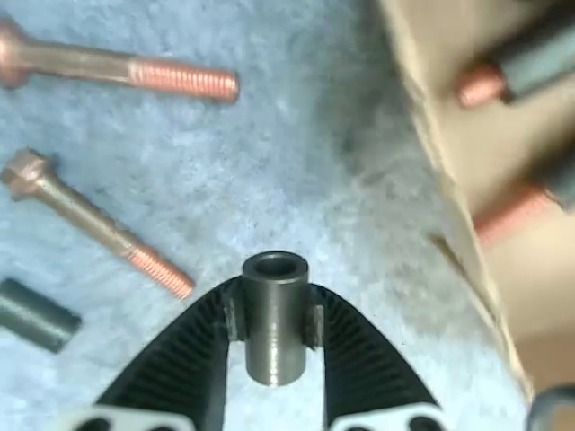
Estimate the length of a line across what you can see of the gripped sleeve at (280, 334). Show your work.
Actual size ≈ 3.8 cm
Opposite edges: (251, 257), (297, 378)
Apparent size = sqrt((297 - 251)^2 + (378 - 257)^2) = 129 px
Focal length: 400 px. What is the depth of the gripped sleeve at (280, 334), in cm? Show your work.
Distance from the camera = focal length * actual size / apparent size = 400 * 3.8 / 129 = 11.8 cm
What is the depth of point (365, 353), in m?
0.10
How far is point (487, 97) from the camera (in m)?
0.11
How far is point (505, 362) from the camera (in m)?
0.17
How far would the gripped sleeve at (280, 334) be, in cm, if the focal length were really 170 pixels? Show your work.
Distance from the camera = focal length * actual size / apparent size = 170 * 3.8 / 129 = 5.0 cm
